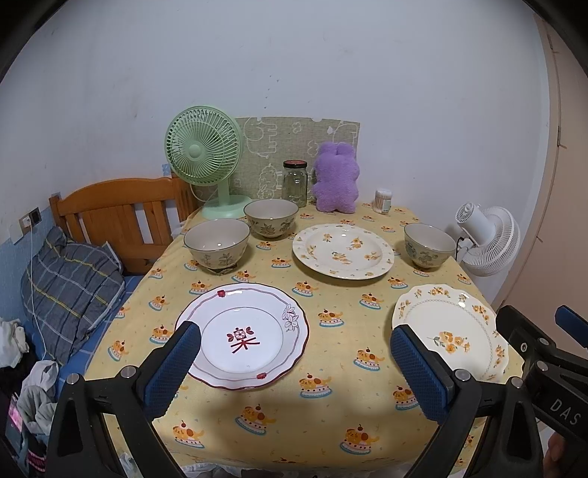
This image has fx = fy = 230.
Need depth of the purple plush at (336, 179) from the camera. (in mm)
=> 646 millimetres.
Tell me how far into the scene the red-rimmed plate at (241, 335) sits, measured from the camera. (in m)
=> I'd estimate 0.29 metres.
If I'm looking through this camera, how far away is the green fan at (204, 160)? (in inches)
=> The green fan at (204, 160) sits about 20 inches away.
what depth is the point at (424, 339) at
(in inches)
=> Its depth is about 11 inches.
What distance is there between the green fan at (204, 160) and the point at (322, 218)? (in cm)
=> Straight line: 35 centimetres.
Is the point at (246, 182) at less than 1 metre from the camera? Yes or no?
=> yes
